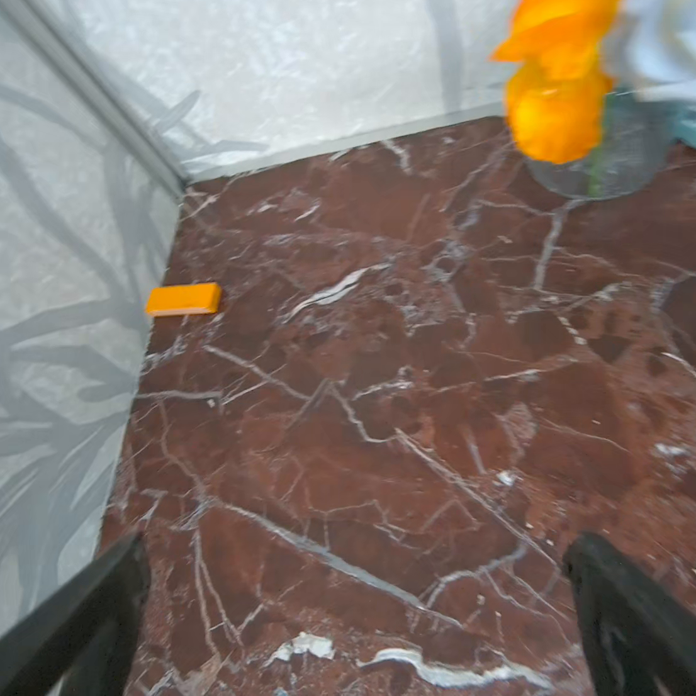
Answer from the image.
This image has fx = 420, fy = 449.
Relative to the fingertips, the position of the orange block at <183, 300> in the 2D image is higher.
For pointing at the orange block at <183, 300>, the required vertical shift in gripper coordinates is down.
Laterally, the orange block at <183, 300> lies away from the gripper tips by 19.5 centimetres left.
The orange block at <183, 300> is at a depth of 47.3 centimetres.
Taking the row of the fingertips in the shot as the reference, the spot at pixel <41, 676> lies below it.
